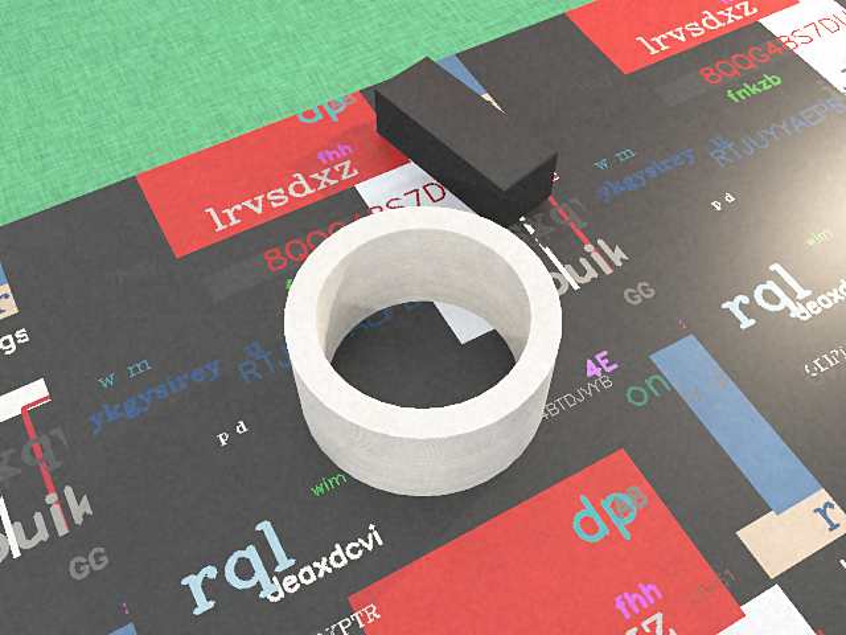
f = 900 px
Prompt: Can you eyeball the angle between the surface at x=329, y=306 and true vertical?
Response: 0°

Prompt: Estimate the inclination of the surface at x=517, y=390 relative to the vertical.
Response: 90°

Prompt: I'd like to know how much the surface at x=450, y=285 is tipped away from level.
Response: 90°

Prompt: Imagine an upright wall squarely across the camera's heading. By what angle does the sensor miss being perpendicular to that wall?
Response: 33°

